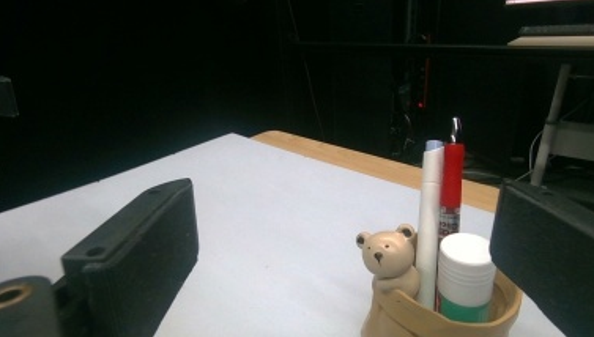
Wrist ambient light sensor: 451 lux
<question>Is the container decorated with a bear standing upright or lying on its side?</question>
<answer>The container is standing upright.</answer>
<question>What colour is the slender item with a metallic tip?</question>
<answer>Red</answer>
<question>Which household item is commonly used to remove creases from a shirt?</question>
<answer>A clothes iron</answer>
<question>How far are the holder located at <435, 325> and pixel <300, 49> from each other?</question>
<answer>1.40 m</answer>
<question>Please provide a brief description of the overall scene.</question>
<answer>A table with a pale covering and a wooden edge stands before a dark background. On it, between the dark jaws of a gripper, is a tan container decorated with a bear, holding several upright items. Part of another piece of furniture is visible at the upper right.</answer>
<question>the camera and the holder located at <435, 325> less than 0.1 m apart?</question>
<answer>no</answer>
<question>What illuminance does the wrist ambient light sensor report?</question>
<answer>The wrist ambient light sensor reports 451 lux.</answer>
